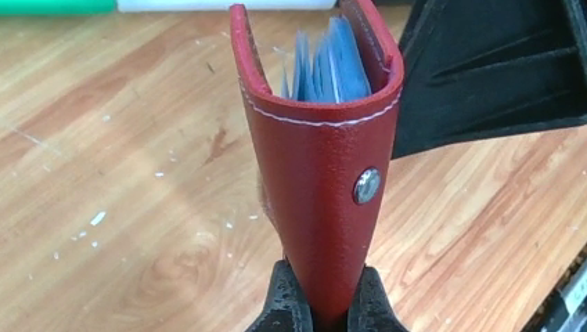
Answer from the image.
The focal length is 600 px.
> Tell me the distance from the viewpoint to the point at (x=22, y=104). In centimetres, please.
Approx. 31.5 cm
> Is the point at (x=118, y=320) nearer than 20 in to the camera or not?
Yes
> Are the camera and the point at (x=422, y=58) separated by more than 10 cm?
Yes
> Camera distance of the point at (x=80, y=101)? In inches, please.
Approx. 12.7 in
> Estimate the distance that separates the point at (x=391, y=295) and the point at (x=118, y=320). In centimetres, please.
Approx. 14.8 cm
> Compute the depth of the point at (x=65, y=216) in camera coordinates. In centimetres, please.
Approx. 30.3 cm
